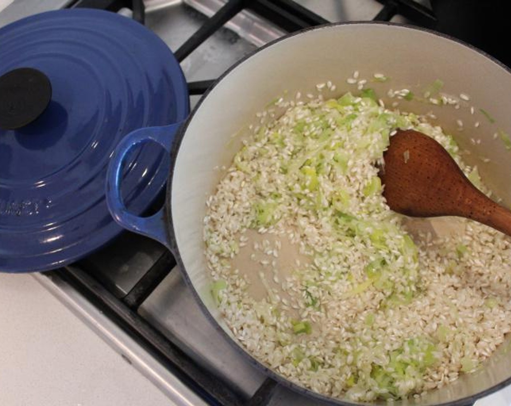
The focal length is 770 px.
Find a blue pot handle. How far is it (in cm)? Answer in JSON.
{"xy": [115, 179], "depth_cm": 53.3}
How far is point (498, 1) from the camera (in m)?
0.61
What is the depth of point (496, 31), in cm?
63.9
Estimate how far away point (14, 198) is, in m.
0.61
